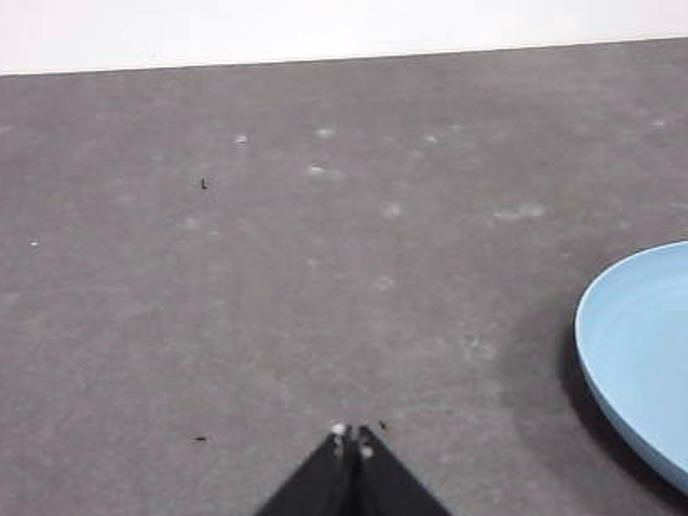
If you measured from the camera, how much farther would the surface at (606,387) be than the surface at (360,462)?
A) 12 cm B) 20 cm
B
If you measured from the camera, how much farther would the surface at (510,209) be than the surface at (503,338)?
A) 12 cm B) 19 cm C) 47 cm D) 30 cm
A
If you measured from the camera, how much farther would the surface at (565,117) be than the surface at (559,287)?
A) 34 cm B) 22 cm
B
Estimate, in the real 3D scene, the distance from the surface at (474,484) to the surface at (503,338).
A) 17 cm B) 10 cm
B
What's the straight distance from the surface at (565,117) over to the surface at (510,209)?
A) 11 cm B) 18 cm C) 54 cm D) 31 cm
B
